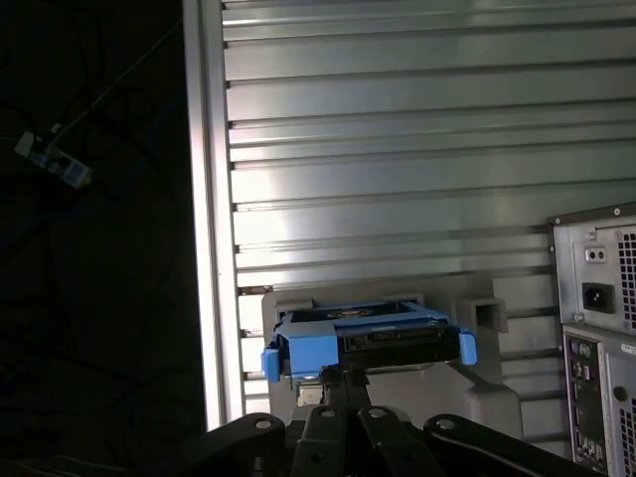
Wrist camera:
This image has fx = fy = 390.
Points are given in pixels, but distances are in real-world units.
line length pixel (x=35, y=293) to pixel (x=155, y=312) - 36.0 centimetres
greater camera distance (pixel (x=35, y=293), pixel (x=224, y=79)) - Pixel (x=35, y=293)
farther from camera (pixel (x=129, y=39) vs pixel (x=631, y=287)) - Pixel (x=129, y=39)
